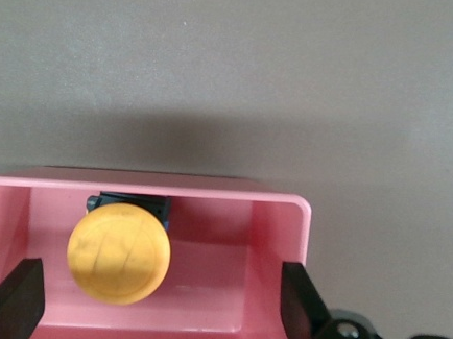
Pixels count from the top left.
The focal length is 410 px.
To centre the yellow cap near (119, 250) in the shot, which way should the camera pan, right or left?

Left.

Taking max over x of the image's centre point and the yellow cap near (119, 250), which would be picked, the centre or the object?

The centre.

